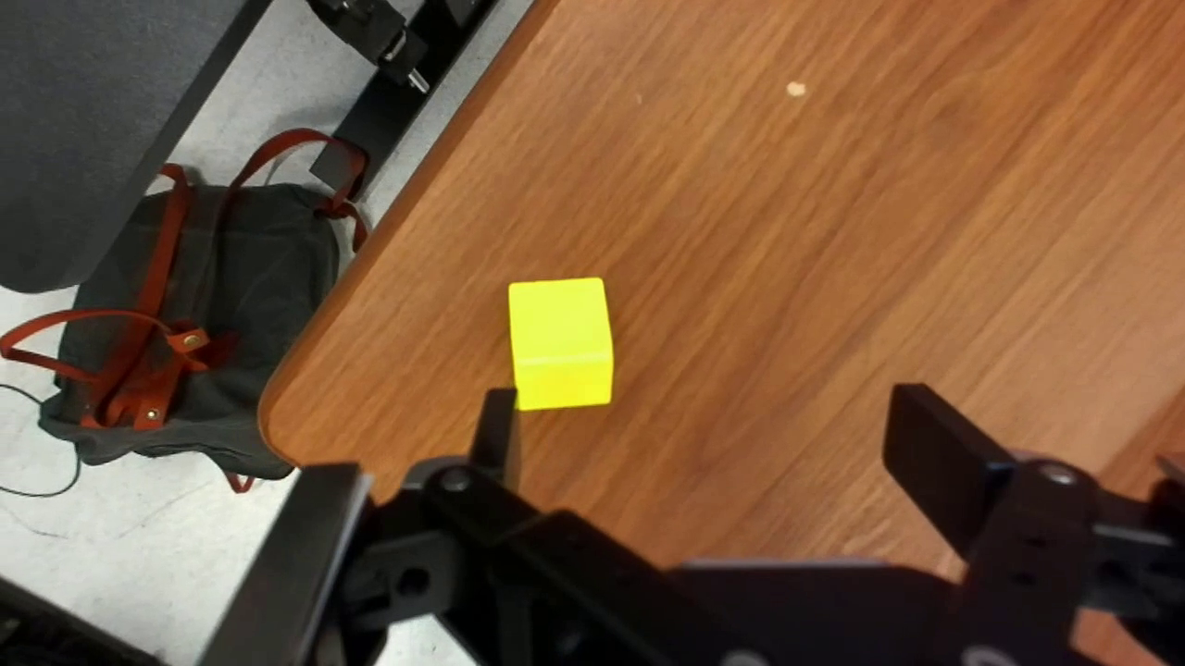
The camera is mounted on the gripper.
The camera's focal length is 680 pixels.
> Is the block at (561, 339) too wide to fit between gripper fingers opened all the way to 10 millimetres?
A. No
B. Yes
B
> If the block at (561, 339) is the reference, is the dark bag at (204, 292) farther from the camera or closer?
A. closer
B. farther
B
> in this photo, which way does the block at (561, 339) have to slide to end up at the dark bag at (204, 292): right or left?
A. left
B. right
A
